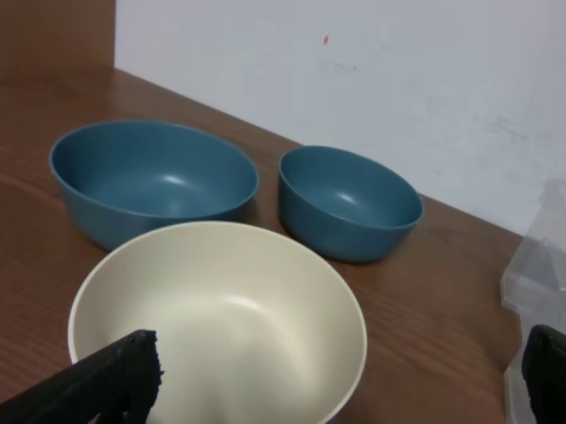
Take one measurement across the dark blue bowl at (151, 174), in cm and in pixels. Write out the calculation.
Real size ~ 16.5 cm
Opposite edges: (62, 196), (244, 153)
Size in the image = sqrt((244 - 62)**2 + (196 - 153)**2) = 187 px
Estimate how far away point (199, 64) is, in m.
0.636
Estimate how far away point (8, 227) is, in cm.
31.3
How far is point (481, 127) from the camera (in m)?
0.560
